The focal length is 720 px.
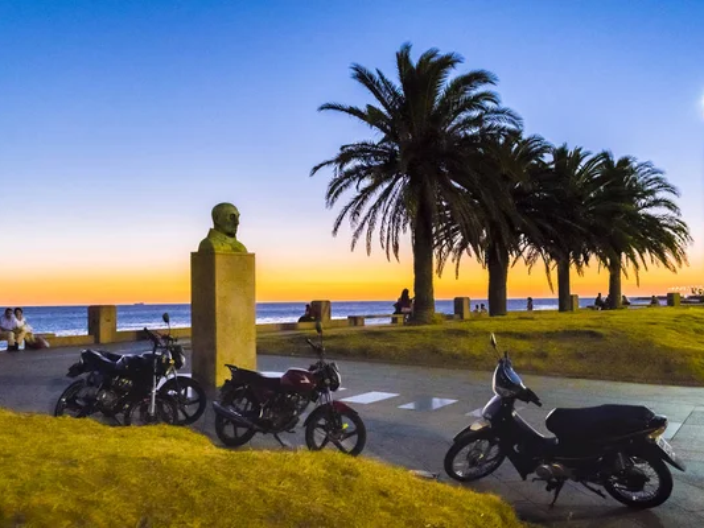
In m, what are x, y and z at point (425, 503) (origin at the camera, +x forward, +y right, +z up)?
(4.54, 0.47, -1.52)

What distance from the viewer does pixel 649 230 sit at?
3775 centimetres

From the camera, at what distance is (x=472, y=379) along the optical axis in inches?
535

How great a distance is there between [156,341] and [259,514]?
4399 mm

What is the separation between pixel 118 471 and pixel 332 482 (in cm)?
129

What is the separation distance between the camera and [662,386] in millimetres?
13055

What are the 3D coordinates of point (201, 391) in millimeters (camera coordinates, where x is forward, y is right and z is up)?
(8382, -1755, -1485)

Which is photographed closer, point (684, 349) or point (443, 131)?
point (684, 349)

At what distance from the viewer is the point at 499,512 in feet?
15.9

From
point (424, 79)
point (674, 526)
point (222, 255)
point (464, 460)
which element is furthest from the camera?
point (424, 79)

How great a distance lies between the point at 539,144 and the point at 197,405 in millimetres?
23565

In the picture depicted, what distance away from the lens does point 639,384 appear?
1317cm

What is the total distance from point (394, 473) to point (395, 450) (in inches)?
92.4

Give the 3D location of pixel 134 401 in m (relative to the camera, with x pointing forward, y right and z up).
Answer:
(8.10, -2.45, -1.55)

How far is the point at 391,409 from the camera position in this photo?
990 centimetres

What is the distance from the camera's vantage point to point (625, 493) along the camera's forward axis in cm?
570

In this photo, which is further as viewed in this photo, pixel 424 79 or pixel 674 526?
pixel 424 79

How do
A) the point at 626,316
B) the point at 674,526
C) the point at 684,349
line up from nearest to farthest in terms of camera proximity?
the point at 674,526 → the point at 684,349 → the point at 626,316

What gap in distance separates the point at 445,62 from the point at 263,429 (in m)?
17.8

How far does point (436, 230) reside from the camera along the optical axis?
2671cm

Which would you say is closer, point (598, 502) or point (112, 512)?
point (112, 512)

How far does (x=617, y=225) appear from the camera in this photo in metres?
32.6

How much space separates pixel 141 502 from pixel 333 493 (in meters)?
1.12
